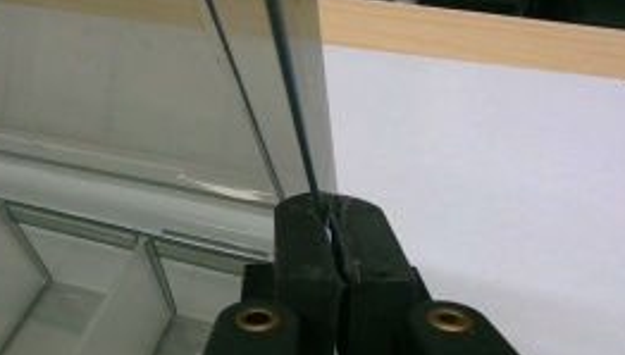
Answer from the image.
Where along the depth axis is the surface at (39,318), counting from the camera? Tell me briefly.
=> In this image, the depth of the surface at (39,318) is roughly 16.5 cm.
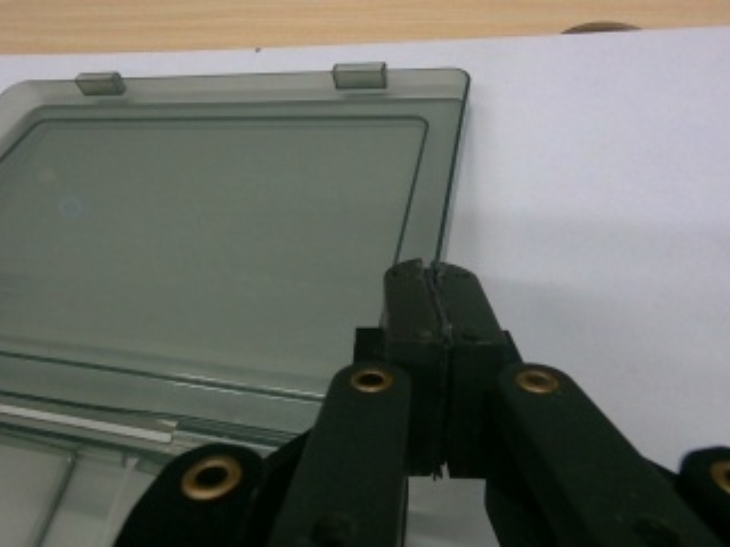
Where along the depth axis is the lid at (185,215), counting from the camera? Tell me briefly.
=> In this image, the depth of the lid at (185,215) is roughly 17.9 cm.
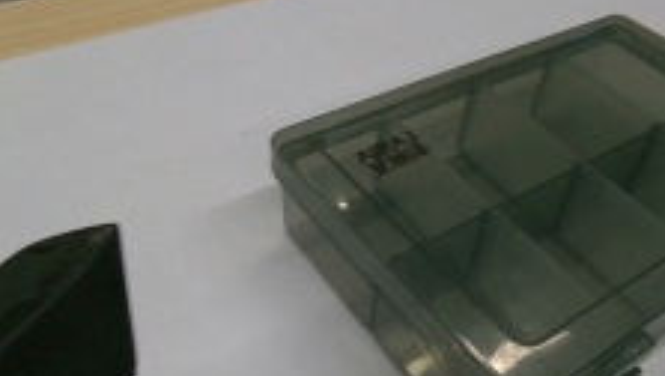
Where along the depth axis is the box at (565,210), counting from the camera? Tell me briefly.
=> In this image, the depth of the box at (565,210) is roughly 25.5 cm.
